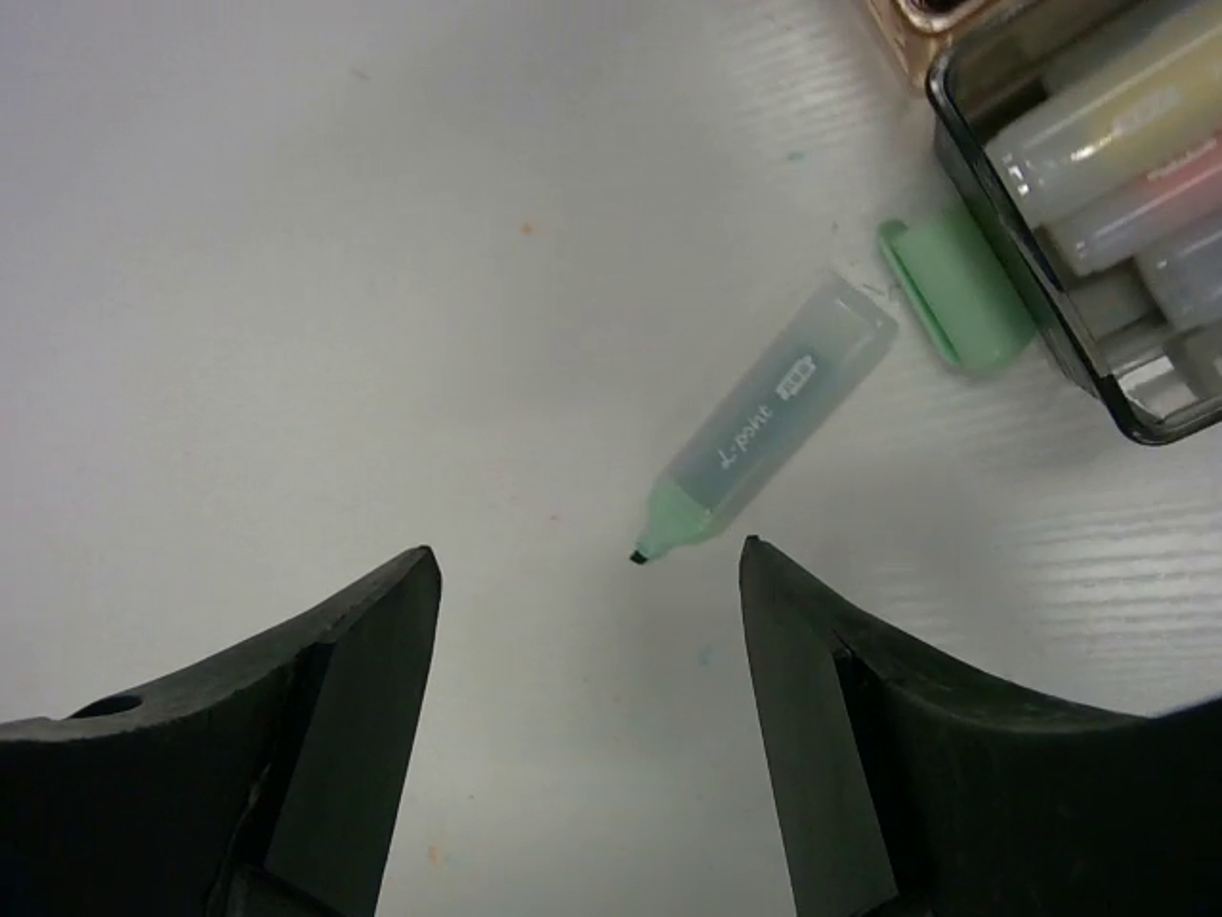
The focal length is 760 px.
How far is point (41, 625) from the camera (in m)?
0.355
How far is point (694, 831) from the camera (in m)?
0.259
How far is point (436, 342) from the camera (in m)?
0.253
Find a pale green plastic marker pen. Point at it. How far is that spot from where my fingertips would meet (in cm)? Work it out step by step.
Where the fingertips would meet: at (588, 561), depth ≈ 14.9 cm
Pale green plastic marker pen: at (837, 335), depth ≈ 20.1 cm
Ahead = object depth − fingertip depth = 20.1 − 14.9 = 5.2 cm
Right of the fingertips ≈ 6.5 cm
Down from the fingertips ≈ -5.4 cm
Total distance = √(ahead² + right² + down²) = √(5.2² + 6.5² + (-5.4)²) = 9.9 cm
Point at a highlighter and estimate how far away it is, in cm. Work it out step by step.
Pixel: (1152, 104)
Edges: (1096, 71), (1157, 164)
Span in pixels = √((1157 − 1096)² + (164 − 71)²) = 111 px
Actual span ≈ 2.3 cm
Distance from the camera = focal length × actual span ÷ span in pixels = 760 × 2.3 ÷ 111 = 15.7 cm
